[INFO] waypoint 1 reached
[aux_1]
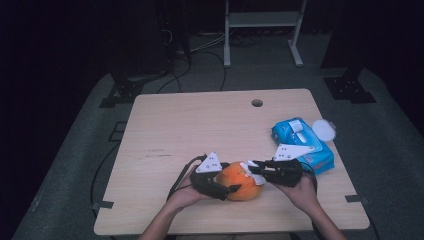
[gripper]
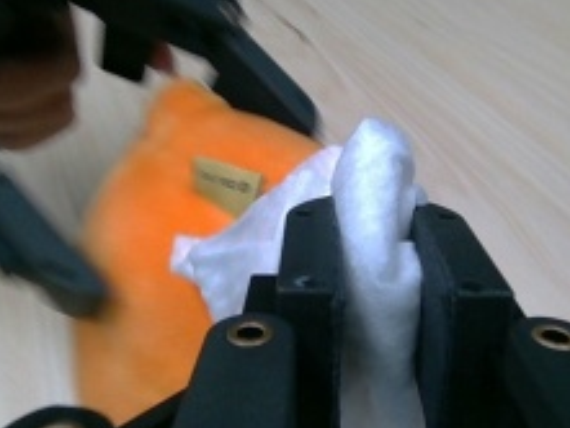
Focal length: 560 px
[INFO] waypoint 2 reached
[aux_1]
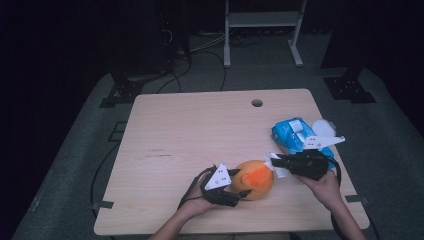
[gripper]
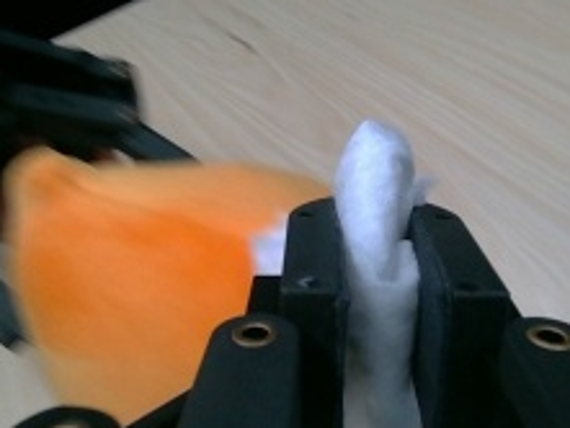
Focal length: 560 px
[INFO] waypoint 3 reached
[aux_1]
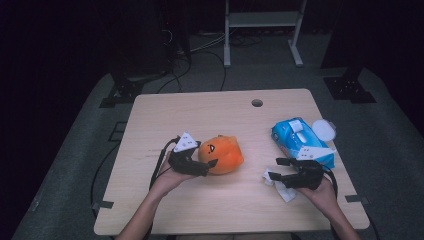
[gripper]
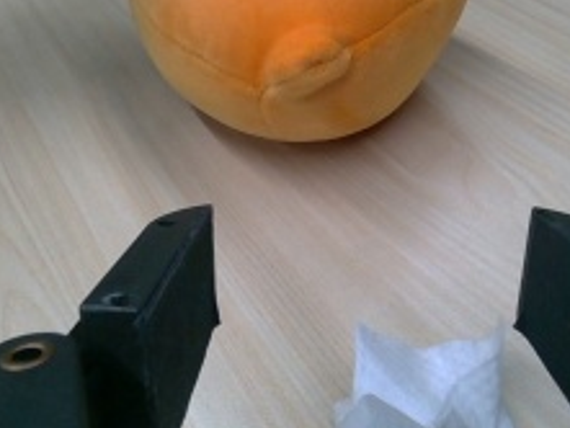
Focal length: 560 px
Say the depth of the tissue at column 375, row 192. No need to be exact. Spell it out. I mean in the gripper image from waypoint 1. four inches
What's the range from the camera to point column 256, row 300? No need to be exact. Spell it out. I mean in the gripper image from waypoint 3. eight inches
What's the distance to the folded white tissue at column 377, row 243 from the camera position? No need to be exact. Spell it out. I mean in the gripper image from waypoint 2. four inches
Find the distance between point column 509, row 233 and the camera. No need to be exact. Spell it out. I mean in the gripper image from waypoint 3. eight inches
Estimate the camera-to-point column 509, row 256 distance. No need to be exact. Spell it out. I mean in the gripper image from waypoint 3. eight inches
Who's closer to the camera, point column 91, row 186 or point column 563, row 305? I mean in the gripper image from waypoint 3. point column 563, row 305
